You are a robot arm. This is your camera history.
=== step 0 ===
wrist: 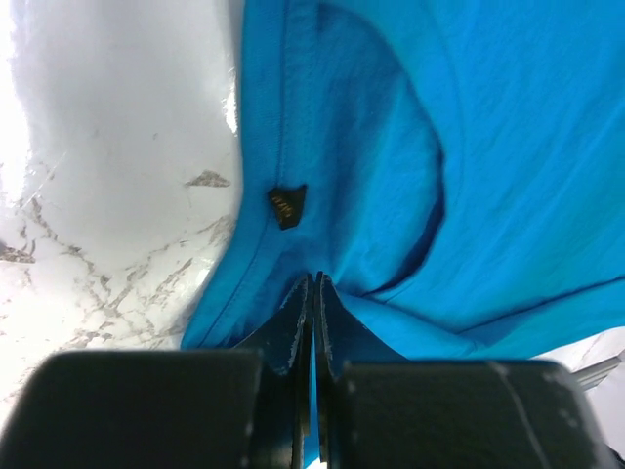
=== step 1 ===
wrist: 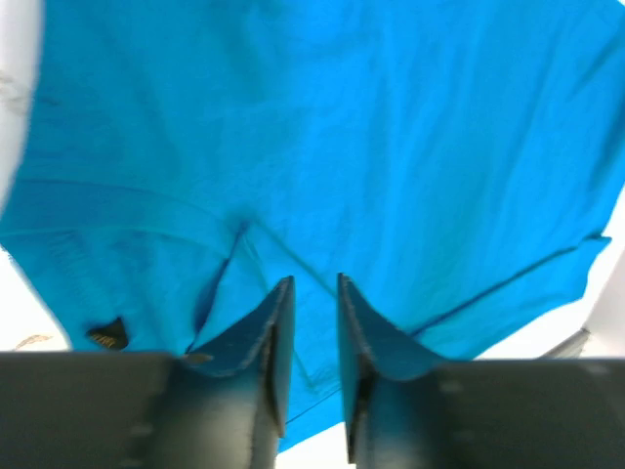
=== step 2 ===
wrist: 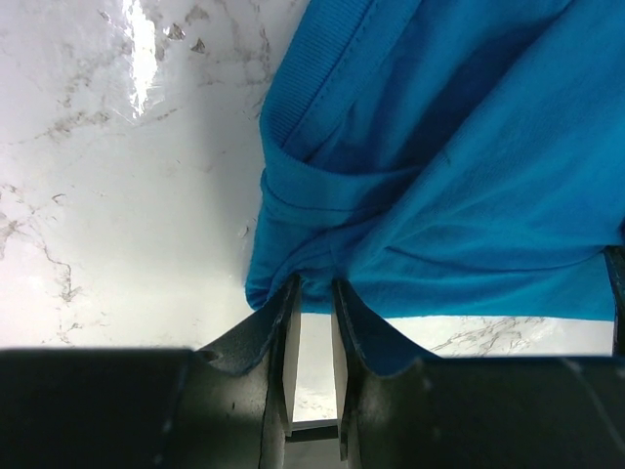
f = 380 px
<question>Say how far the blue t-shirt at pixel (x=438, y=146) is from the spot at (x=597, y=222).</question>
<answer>82mm</answer>
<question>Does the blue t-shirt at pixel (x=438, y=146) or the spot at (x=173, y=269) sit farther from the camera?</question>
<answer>The spot at (x=173, y=269)</answer>
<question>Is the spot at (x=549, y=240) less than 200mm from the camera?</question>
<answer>Yes</answer>
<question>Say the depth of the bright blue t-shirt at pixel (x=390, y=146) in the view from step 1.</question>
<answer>232mm</answer>
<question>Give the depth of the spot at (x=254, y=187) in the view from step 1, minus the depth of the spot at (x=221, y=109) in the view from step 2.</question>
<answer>92mm</answer>
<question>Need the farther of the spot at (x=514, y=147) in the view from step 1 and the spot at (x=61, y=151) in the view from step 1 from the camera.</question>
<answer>The spot at (x=514, y=147) in the view from step 1</answer>
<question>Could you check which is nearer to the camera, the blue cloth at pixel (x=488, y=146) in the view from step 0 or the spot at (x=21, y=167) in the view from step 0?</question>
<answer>The spot at (x=21, y=167) in the view from step 0</answer>
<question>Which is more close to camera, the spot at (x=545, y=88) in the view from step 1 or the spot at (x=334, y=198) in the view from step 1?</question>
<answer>The spot at (x=334, y=198) in the view from step 1</answer>
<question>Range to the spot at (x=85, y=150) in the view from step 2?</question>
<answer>102mm</answer>
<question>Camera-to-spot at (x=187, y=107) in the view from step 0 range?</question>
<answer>111mm</answer>
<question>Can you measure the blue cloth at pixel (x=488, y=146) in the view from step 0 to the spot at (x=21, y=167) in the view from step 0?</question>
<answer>175mm</answer>
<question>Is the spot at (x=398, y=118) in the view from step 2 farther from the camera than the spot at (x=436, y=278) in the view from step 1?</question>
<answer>No</answer>
